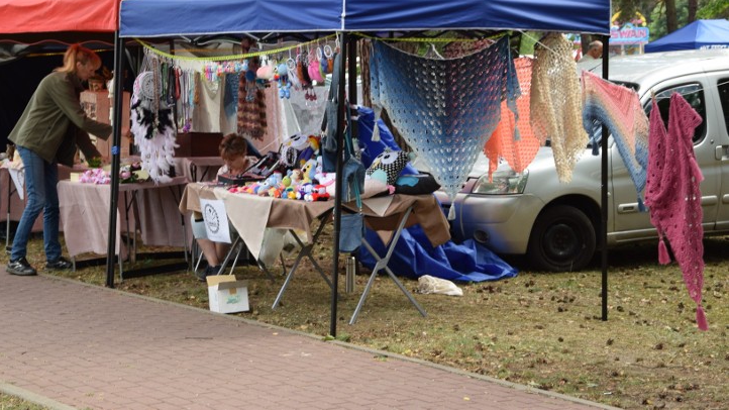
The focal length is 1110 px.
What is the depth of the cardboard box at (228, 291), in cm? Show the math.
Edge pixels: (207, 294), (248, 294)
Actual span ≈ 30.5 cm
Span in the image = 248 - 207 = 41 px
Depth = focal length * actual span / span in the image = 1110 * 30.5 / 41 = 825.7 cm
